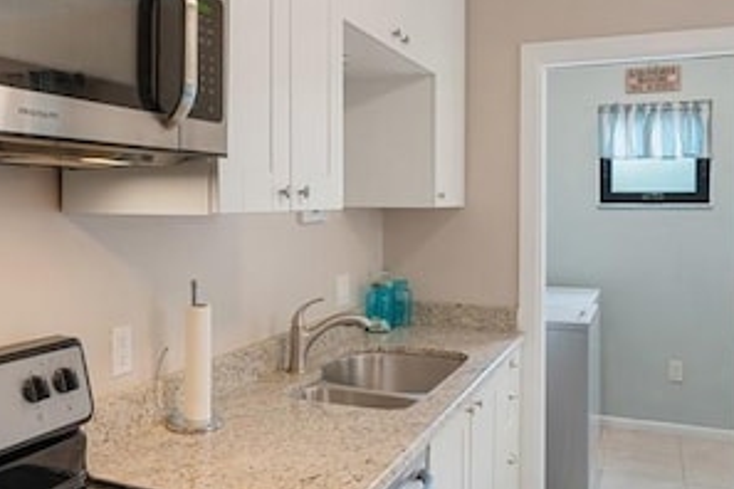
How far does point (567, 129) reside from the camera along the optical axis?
15.3 feet

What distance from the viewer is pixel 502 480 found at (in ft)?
9.11

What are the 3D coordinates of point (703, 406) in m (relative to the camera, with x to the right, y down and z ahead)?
(1.98, 0.95, 4.50)

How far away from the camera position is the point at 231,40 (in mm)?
1369

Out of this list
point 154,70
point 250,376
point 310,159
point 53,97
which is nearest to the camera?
point 53,97

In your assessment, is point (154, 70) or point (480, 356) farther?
point (480, 356)

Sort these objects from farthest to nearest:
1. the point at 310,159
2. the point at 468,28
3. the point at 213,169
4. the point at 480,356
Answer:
the point at 468,28 > the point at 480,356 > the point at 310,159 > the point at 213,169

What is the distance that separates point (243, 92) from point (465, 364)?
1363 millimetres

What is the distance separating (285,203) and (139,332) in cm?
45

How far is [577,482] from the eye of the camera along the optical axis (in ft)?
11.0

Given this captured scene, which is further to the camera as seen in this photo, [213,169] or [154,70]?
[213,169]

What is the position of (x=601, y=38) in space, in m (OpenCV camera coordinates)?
(0.94, -0.84, 2.96)

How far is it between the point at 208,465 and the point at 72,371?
12.7 inches

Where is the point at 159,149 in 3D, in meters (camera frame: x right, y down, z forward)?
(-0.33, -0.15, 1.12)

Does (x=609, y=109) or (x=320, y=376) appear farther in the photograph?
(x=609, y=109)

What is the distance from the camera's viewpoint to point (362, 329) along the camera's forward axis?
283cm

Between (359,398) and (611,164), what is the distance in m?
3.05

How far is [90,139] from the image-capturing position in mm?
962

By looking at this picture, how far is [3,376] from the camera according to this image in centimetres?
116

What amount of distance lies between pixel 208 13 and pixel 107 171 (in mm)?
394

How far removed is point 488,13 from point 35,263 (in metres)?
2.34

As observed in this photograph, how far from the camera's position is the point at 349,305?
9.52 ft

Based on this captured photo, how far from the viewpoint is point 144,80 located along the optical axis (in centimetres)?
109
